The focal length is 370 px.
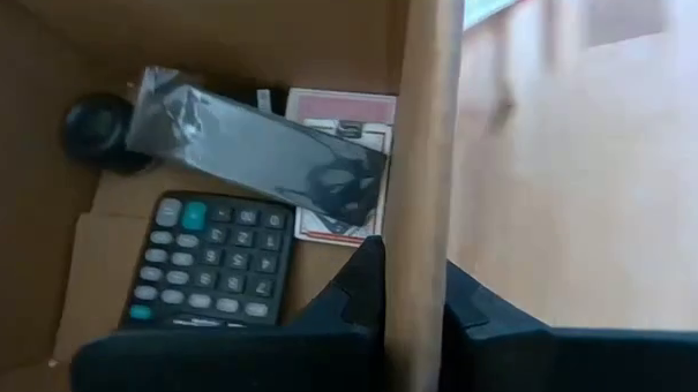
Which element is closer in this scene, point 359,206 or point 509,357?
point 509,357

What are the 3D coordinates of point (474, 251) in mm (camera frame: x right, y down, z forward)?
(94, 42, 277)

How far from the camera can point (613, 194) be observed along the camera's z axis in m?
0.235

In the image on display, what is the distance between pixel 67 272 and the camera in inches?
9.17

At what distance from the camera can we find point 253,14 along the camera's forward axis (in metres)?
0.179

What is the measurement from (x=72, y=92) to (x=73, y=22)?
4.3 centimetres

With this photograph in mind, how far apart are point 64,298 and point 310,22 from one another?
223mm

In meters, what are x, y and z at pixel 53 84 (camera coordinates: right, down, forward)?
(-0.170, -0.064, 0.213)

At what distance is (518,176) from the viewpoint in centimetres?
27.2

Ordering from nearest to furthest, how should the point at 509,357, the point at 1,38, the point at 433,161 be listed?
the point at 509,357
the point at 433,161
the point at 1,38

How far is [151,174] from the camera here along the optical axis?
0.242m

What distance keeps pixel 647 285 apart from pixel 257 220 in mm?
230

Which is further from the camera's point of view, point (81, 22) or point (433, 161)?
point (81, 22)

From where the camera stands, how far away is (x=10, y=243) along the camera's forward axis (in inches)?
7.94

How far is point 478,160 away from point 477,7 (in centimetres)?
13.6

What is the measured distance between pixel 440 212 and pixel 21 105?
9.49 inches

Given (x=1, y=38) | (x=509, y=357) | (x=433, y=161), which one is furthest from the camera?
(x=1, y=38)

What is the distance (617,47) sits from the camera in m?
0.253

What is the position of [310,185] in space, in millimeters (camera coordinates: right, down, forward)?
(-21, -6, 210)

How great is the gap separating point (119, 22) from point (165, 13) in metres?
0.032

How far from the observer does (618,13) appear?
0.849 ft

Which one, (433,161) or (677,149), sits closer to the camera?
(433,161)

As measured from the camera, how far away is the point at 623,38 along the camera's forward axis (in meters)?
0.253
